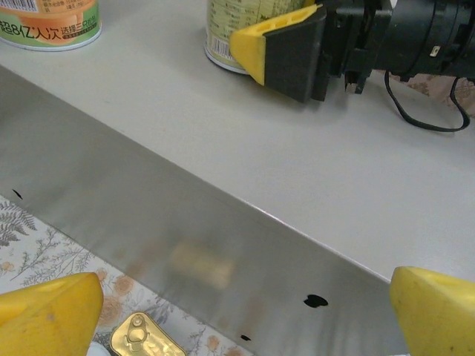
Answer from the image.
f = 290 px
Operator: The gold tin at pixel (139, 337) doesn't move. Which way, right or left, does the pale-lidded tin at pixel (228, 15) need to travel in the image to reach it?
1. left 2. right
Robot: 1
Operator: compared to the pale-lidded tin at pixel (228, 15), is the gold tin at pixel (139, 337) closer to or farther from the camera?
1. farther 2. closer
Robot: 1
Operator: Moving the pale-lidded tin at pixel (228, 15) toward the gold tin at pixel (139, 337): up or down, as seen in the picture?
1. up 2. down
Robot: 2
